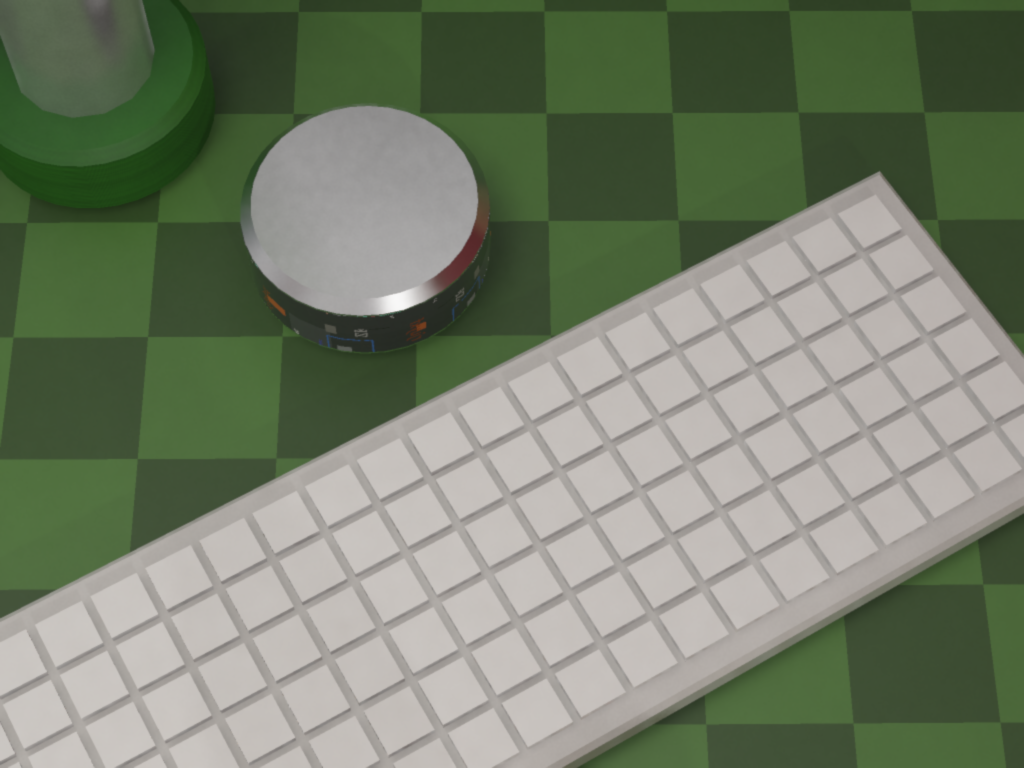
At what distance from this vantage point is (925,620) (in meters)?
0.640

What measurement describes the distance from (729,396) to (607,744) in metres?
0.124

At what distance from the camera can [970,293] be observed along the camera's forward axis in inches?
26.77

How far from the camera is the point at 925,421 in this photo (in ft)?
2.157

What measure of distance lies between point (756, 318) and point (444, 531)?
130 mm

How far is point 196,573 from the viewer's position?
62.8 cm

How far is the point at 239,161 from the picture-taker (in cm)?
71.9

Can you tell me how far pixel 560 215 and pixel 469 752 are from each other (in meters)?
0.205

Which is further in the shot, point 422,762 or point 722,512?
point 722,512

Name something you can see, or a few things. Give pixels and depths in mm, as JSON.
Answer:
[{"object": "can", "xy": [366, 227], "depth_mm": 665}]

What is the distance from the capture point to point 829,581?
63.1cm

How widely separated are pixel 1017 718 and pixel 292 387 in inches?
10.33

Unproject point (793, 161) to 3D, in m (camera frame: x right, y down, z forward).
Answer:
(0.103, -0.081, 0.721)

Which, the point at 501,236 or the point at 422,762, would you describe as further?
the point at 501,236

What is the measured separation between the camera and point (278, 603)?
623 mm

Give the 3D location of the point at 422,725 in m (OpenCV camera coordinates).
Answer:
(-0.027, 0.105, 0.606)

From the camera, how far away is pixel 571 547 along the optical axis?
633mm

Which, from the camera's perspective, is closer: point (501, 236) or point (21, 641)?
point (21, 641)
